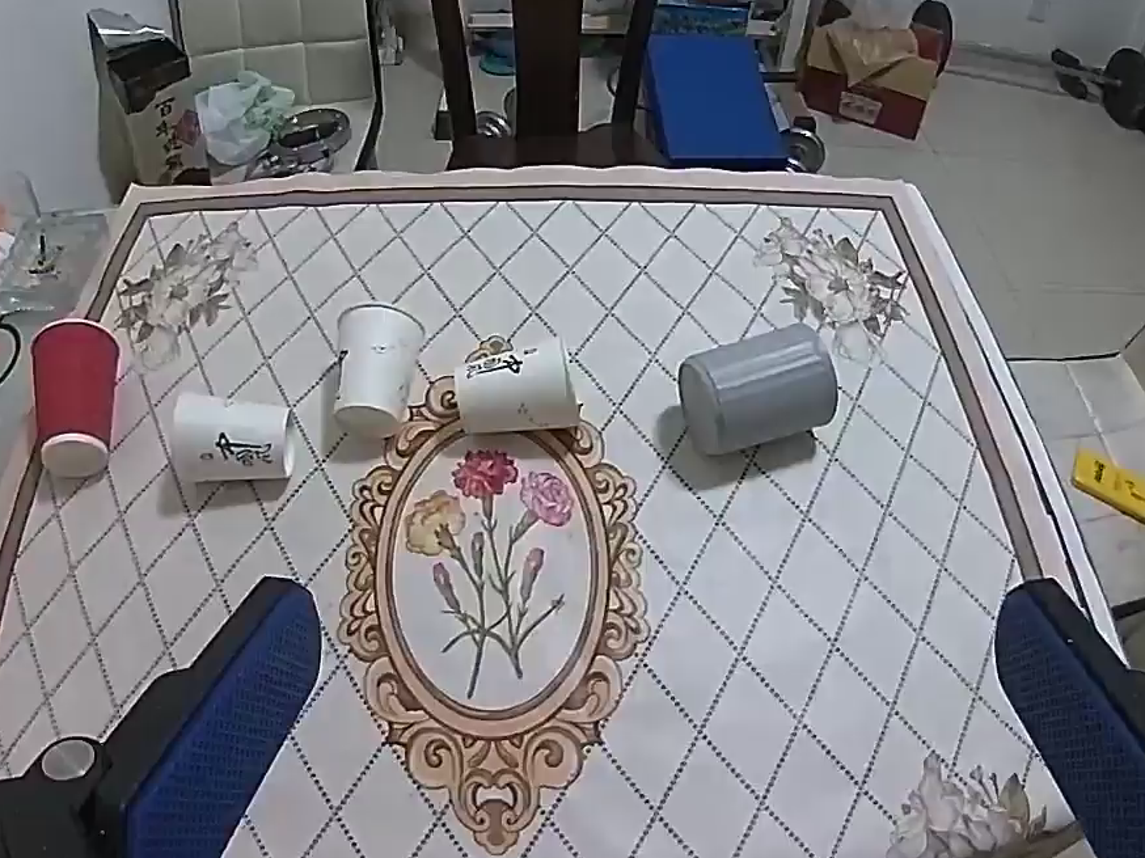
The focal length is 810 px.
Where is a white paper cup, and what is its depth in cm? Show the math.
Pixel: (501, 388)
Edge pixels: (456, 397), (574, 381)
Apparent span = √((574 - 456)² + (397 - 381)²) = 119 px
Actual span ≈ 9.4 cm
Distance from the camera = focal length · actual span / apparent span = 810 · 9.4 / 119 = 64.0 cm
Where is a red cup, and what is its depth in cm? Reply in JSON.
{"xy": [77, 353], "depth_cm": 56.3}
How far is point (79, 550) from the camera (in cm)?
52.4
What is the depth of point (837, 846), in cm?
45.5
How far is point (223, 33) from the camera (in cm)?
136.6
